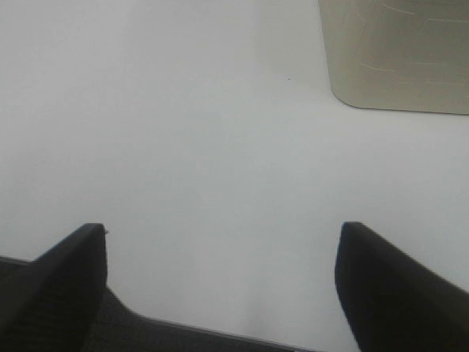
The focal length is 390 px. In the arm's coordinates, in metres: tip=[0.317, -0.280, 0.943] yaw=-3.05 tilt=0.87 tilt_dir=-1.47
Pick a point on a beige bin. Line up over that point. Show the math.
Beige bin: at (399, 40)
Where the gripper would land: (217, 321)
Gap right in the picture: about 0.149 m
Gap up in the picture: about 0.203 m
Picture right, in the arm's axes = (cos(yaw), sin(yaw)) = (cos(-3.05), sin(-3.05)) = (-0.996, -0.091)
Picture up, in the arm's axes = (-sin(yaw), cos(yaw)) = (0.091, -0.996)
Move = gap right * picture right + gap up * picture up = 0.149 * (-0.996, -0.091) + 0.203 * (0.091, -0.996) = (-0.130, -0.216) m
New position = tip + move = (0.317, -0.280) + (-0.130, -0.216) = (0.187, -0.496) m
Length of the move = sqrt((-0.130)^2 + (-0.216)^2) = 0.252 m
Already lined up (within 0.02 m)? 0.252 >= 0.02, so no
